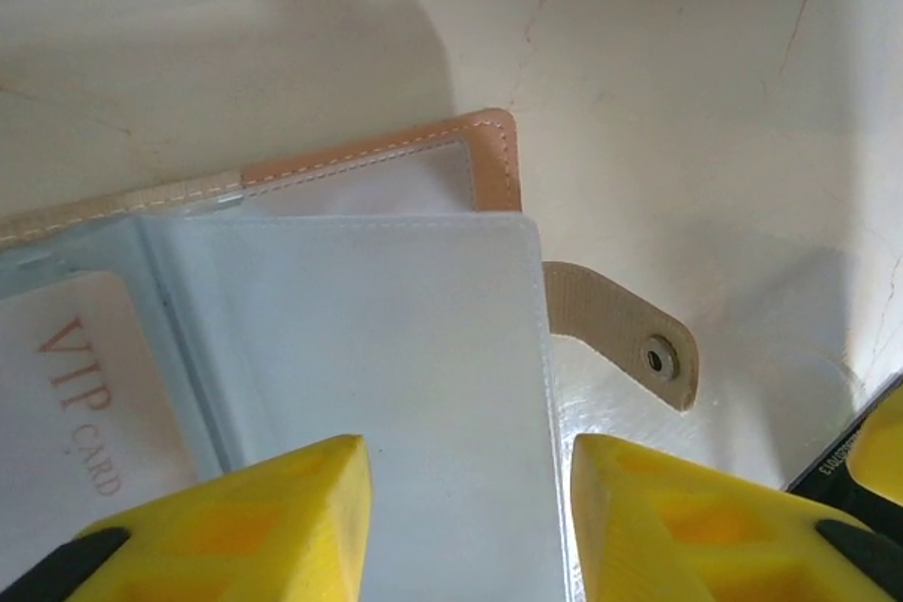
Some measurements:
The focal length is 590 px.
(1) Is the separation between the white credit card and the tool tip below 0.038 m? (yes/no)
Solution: no
